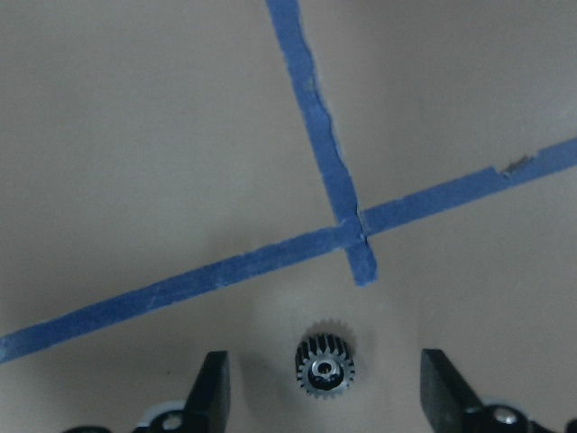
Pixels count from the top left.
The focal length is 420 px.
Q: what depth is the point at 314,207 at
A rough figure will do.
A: ~0.15 meters
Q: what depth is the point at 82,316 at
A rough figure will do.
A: ~0.16 meters
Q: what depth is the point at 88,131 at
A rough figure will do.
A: ~0.14 meters
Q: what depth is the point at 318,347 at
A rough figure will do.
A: ~0.16 meters
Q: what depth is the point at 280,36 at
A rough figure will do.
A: ~0.14 meters
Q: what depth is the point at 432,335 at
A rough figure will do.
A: ~0.16 meters
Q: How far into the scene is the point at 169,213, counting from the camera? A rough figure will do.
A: ~0.15 meters
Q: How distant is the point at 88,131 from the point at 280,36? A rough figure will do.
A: ~0.07 meters
